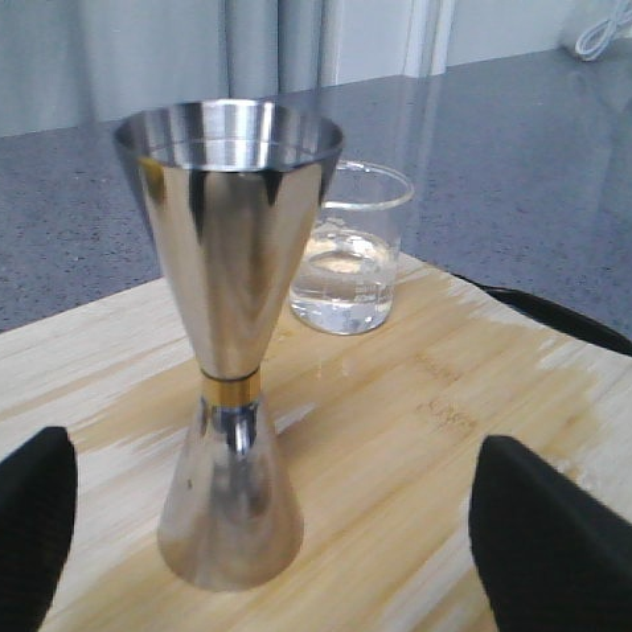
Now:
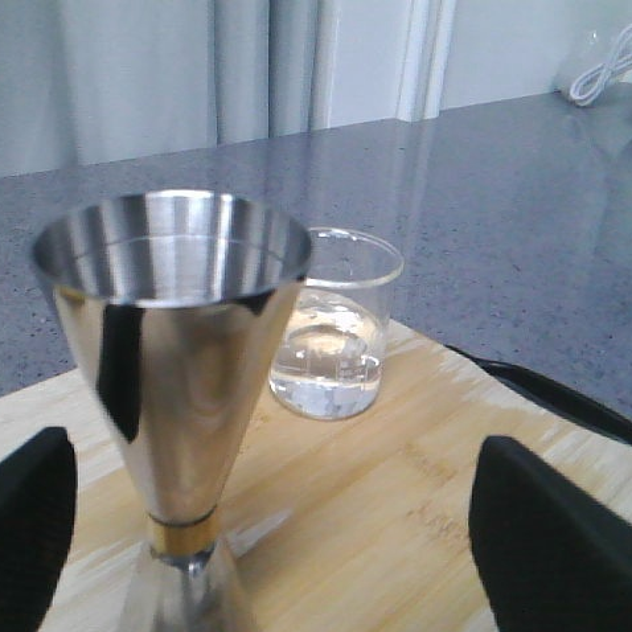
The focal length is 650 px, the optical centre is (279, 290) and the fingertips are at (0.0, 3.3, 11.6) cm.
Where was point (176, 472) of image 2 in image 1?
[230, 327]
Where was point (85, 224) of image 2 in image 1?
[157, 122]
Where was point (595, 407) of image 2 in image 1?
[590, 324]
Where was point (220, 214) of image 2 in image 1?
[262, 120]
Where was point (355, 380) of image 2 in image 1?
[368, 301]
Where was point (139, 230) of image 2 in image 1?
[197, 134]
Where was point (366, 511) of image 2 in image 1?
[382, 404]
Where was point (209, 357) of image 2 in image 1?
[257, 220]
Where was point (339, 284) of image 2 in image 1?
[355, 206]
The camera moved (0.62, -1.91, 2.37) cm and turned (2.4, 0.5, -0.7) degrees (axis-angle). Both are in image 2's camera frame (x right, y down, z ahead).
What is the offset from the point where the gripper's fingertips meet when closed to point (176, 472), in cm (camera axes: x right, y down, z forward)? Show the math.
In image 1: (230, 327)
Lens distortion: small
With the camera's turn undone = (230, 327) rotated by (-2.4, -0.5, 0.7) degrees = (224, 354)
Parallax in y = 354 - 472 = -118 px
Pixels from centre = 354 - 290 = 64 px
Depth = (focal length * move down - pixels from centre * move ahead) / parallax = (650 * (-1.91) - 64 * 2.37) / (-118) = (-1241.5 - 151.68) / (-118) = -1393.18 / (-118) = 11.8 cm
Right of the camera = (x - centre x) * depth / focal length = (176 - 279) * 11.8 / 650 = -1.9 cm
Down from the camera = (y - centre y) * depth / focal length = (472 - 290) * 11.8 / 650 = 3.3 cm
From the fingertips = (right, down, depth) - fingertips = (-1.9, 3.3, 11.8) - (0.0, 3.3, 11.6) = (-1.9, 0.0, 0.2) cm
Between the fingers? yes
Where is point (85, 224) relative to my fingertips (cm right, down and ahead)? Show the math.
In image 1: (157, 122)
Lens distortion: small
With the camera's turn undone = (157, 122) rotated by (-2.4, -0.5, 0.7) degrees = (154, 149)
Parallax in y = 149 - 224 = -75 px
Pixels from centre = 149 - 290 = -141 px
Depth = (focal length * move down - pixels from centre * move ahead) / parallax = (650 * (-1.91) - (-141) * 2.37) / (-75) = (-1241.5 - (-334.17)) / (-75) = -907.33 / (-75) = 12.1 cm
Right of the camera = (x - centre x) * depth / focal length = (85 - 279) * 12.1 / 650 = -3.6 cm
Down from the camera = (y - centre y) * depth / focal length = (224 - 290) * 12.1 / 650 = -1.2 cm
From the fingertips = (right, down, depth) - fingertips = (-3.6, -1.2, 12.1) - (0.0, 3.3, 11.6) = (-3.6, -4.5, 0.5) cm
Between the fingers? no
